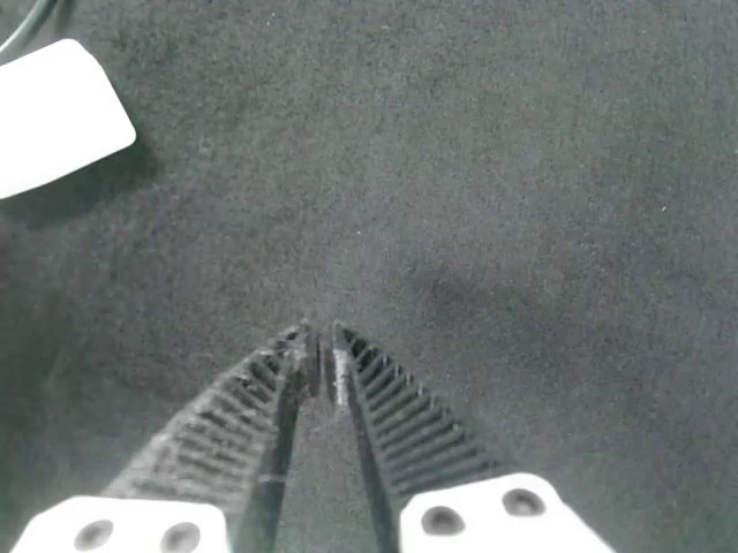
Estimate depth: the point at (540, 119).
A) 4.7 cm B) 19.0 cm C) 7.5 cm D) 11.9 cm
B
How far into the scene is the point at (453, 380), counting from the camera?
A) 18.7 cm B) 9.0 cm
A
Less than 7.3 cm between the lens and the point at (209, 277)?
A) No B) Yes
A
